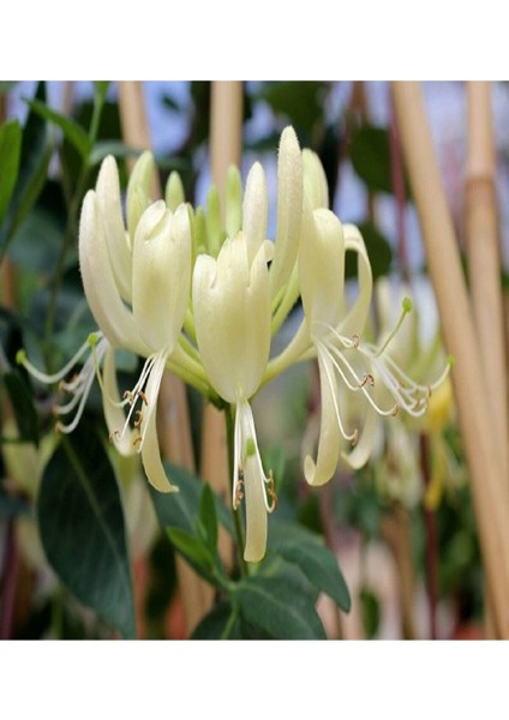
- Let me check the distance from the wooden support pole located at (219, 165) to the green leaf located at (88, 528). [centimeters] Number only.
= 7.3
- what is distance of the wooden support pole located at (219, 165) to the camera
[centimeters] Number only.
= 26.3
- What's the z-distance of the bamboo cane located at (172, 384) from the camera, in centimeters? Number only.
= 26.4
